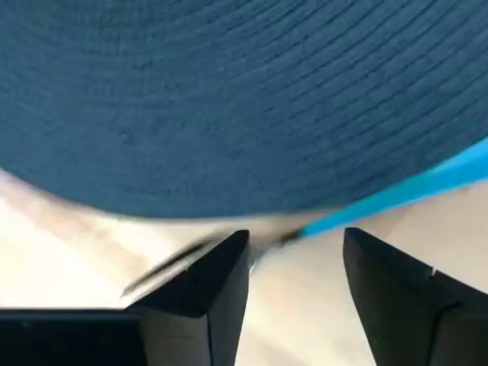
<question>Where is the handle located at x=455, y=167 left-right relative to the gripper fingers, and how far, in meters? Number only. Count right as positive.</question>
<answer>+0.051</answer>
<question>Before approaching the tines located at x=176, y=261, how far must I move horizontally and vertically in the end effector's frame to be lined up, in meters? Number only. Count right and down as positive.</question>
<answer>(-0.051, +0.030)</answer>
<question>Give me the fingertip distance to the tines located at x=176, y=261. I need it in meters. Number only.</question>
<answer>0.068</answer>
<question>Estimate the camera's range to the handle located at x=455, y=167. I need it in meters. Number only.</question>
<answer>0.105</answer>
